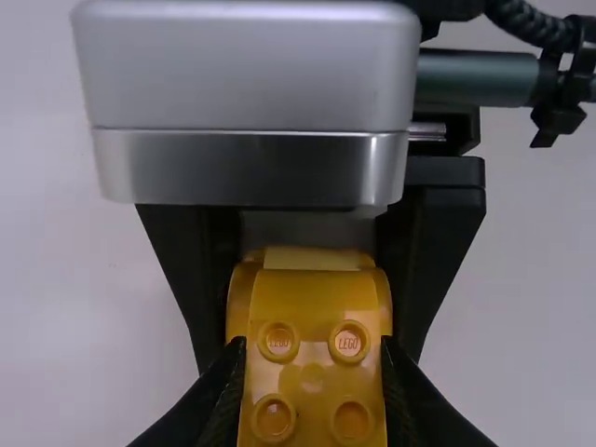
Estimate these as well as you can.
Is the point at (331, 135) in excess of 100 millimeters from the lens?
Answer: Nope
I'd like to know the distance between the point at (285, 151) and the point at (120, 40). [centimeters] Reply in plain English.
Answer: Straight-line distance, the point at (285, 151) to the point at (120, 40): 3.5 centimeters.
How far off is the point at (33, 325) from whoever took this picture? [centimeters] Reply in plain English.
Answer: The point at (33, 325) has a depth from the camera of 15.0 centimeters.
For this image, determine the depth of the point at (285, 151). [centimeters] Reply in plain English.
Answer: The point at (285, 151) is at a depth of 6.8 centimeters.
